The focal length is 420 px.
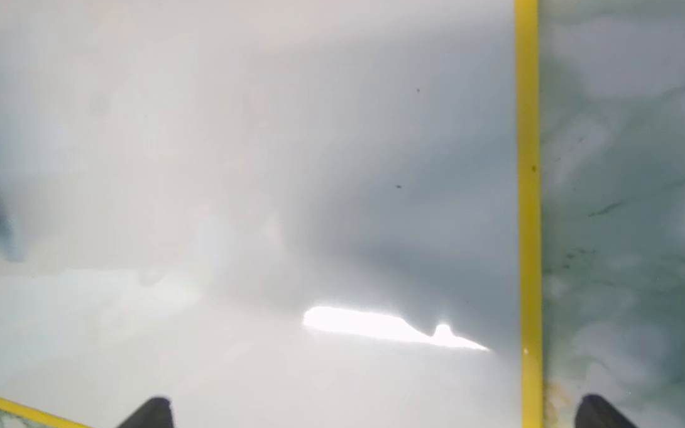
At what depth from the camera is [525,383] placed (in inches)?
4.91

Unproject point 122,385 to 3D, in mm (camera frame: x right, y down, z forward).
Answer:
(-97, 70, 197)

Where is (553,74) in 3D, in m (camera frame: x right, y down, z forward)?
(0.056, -0.035, 0.109)

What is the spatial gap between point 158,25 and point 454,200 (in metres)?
0.126

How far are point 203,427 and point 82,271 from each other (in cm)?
8.5

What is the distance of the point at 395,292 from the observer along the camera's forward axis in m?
0.137

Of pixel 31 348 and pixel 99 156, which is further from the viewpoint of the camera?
pixel 31 348

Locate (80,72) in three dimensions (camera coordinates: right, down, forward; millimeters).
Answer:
(-111, -56, 179)

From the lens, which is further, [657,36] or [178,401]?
[178,401]

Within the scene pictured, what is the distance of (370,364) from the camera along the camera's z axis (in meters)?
0.144

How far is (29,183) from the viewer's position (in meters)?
0.203

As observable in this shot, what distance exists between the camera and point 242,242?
0.158m

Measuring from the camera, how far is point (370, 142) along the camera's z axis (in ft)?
0.433

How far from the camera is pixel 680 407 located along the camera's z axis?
4.32 inches

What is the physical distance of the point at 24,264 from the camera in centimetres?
21.4

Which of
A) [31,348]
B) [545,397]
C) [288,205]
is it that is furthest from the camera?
[31,348]

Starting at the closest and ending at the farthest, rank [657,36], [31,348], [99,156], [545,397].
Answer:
1. [657,36]
2. [545,397]
3. [99,156]
4. [31,348]

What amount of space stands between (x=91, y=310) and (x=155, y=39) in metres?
0.117

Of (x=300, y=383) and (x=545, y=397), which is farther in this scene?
(x=300, y=383)

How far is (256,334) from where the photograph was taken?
6.36 inches

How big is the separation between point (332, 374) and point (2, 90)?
0.645ft

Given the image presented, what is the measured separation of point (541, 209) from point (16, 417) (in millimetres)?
275

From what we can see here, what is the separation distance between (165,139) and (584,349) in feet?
0.513
